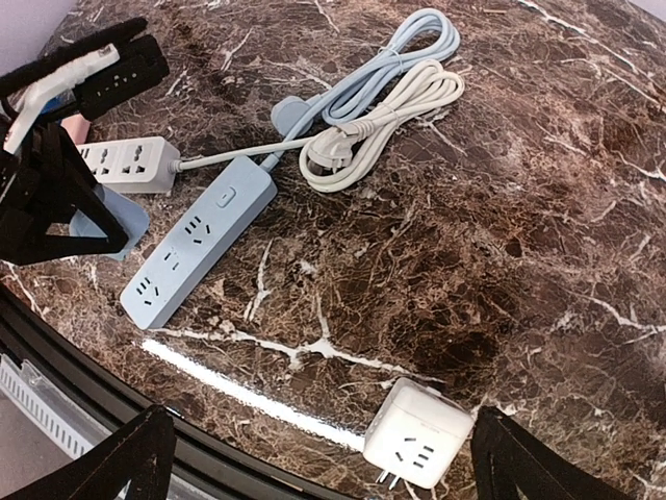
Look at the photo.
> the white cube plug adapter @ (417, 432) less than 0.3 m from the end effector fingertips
Yep
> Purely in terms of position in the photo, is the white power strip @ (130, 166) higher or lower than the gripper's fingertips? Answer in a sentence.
In the photo, the white power strip @ (130, 166) appears higher than the gripper's fingertips.
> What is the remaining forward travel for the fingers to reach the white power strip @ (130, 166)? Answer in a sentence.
The forward distance from the fingertips along the gripper's pointing direction to the white power strip @ (130, 166) is 0.252 m.
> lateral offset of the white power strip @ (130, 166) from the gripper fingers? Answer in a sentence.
Lining my fingers up with the white power strip @ (130, 166) takes a sideways move of 0.190 m to the left.
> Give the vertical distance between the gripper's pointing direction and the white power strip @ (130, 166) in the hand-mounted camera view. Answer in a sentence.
In the tool frame, the up-or-down offset from the tool line to the white power strip @ (130, 166) is 0.029 m up.
